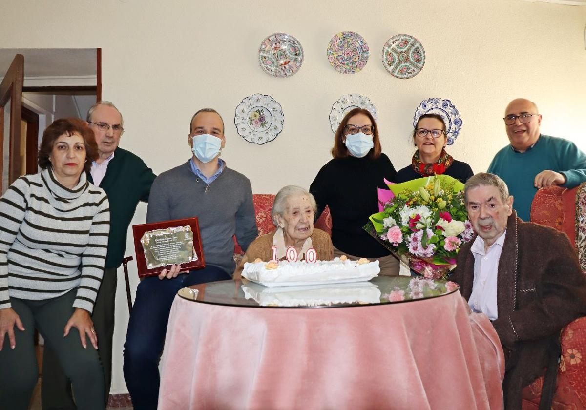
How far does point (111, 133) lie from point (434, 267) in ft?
6.66

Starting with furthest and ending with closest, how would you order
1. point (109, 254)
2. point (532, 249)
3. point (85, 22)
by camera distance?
point (85, 22) > point (109, 254) > point (532, 249)

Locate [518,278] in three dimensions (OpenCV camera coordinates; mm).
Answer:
(916, 301, 2070)

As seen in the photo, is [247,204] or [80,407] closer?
[80,407]

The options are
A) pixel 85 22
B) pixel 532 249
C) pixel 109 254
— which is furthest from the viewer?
pixel 85 22

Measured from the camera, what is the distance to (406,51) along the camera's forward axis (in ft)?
13.3

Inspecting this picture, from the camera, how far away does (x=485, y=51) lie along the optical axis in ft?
13.7

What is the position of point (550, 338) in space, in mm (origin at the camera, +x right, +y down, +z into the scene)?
(1013, 525, 2002)

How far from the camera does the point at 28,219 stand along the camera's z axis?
2252 millimetres

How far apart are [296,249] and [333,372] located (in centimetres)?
95

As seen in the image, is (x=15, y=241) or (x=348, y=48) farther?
(x=348, y=48)

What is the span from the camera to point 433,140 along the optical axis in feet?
10.0

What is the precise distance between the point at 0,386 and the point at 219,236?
1.22 metres

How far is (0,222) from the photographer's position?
221cm

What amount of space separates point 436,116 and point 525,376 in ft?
5.47

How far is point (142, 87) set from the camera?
151 inches

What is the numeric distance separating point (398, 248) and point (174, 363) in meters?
1.04

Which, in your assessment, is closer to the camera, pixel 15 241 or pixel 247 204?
pixel 15 241

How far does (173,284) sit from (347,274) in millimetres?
1076

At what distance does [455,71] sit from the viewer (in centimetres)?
415

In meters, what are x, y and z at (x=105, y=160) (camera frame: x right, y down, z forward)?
(-1.15, -0.27, 3.11)

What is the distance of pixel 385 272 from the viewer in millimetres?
2951

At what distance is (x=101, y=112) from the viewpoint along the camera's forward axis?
3.09 m
